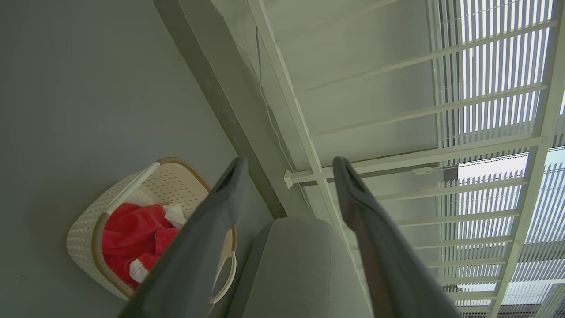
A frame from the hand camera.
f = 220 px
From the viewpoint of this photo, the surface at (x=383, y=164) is 88.5 centimetres away.
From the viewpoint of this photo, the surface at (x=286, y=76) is 76.6 centimetres away.
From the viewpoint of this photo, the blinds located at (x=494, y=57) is 62.0 centimetres away.
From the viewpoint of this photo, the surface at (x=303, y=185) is 125.4 centimetres away.
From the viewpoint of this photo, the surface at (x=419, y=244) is 112.2 centimetres away.
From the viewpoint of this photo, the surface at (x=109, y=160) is 41.6 centimetres away.
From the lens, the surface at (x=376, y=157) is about 108.9 centimetres away.
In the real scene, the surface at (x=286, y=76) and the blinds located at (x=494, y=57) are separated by 65.0 centimetres, point to point.
